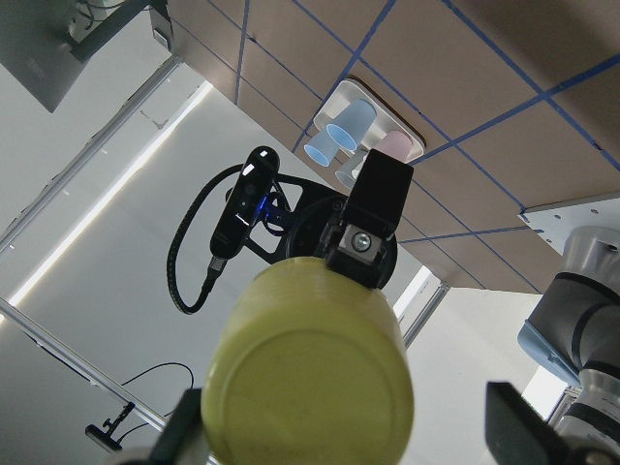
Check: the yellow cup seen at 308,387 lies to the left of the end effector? yep
